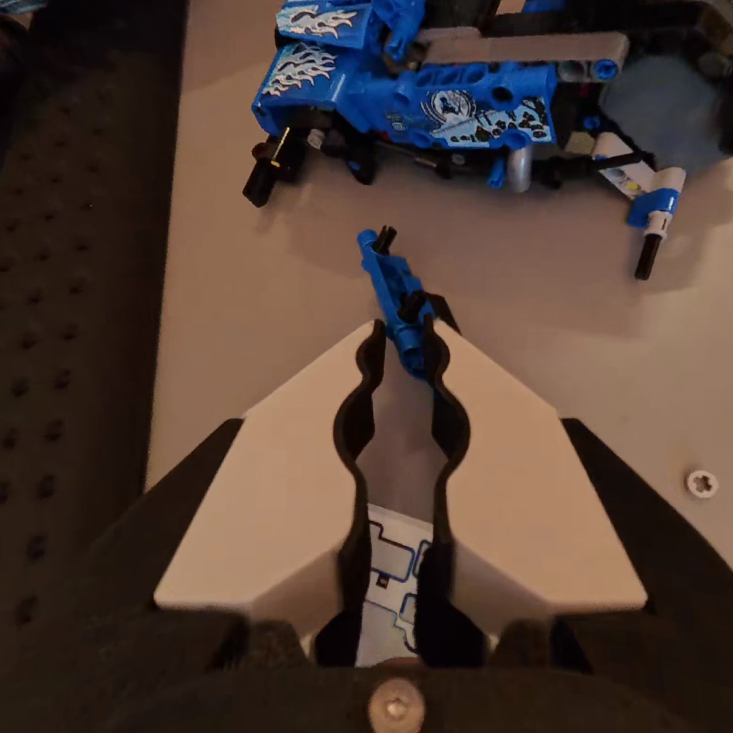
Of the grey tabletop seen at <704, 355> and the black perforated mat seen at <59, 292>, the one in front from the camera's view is the grey tabletop.
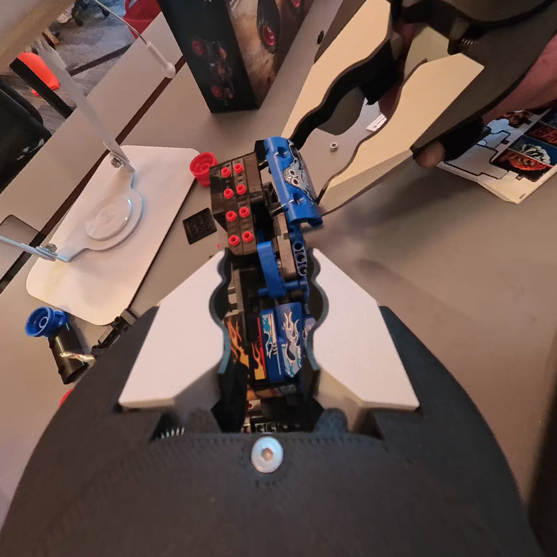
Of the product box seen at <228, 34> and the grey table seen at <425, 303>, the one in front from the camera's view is the grey table.
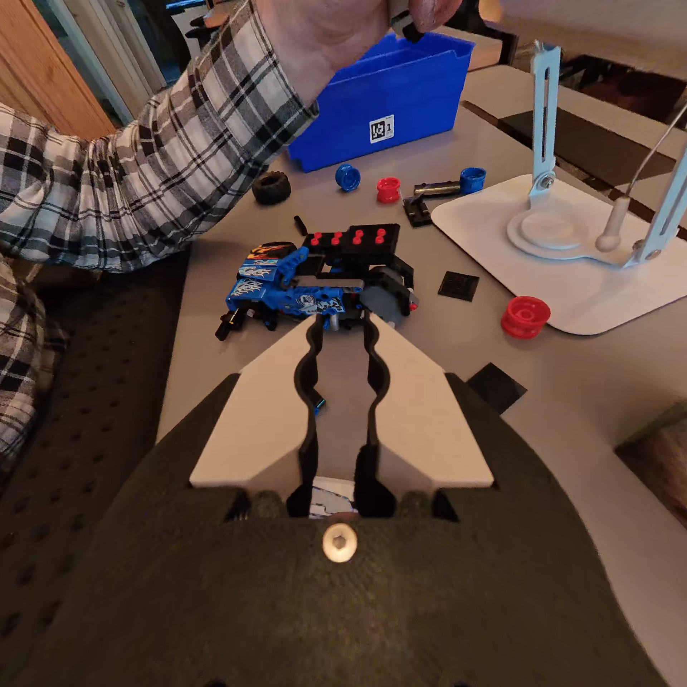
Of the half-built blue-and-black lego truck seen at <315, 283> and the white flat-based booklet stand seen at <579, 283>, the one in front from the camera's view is the half-built blue-and-black lego truck.
